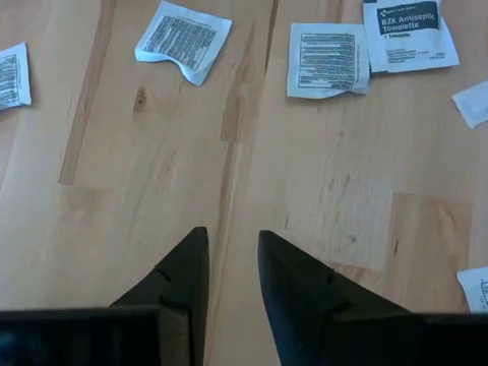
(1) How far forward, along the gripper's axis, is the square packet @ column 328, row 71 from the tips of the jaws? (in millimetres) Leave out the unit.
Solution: 128
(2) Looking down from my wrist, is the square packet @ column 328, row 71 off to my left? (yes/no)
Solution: no
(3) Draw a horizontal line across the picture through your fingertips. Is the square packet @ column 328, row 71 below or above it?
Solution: above
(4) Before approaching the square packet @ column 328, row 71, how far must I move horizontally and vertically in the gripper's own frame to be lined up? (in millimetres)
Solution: 69 right and 52 up
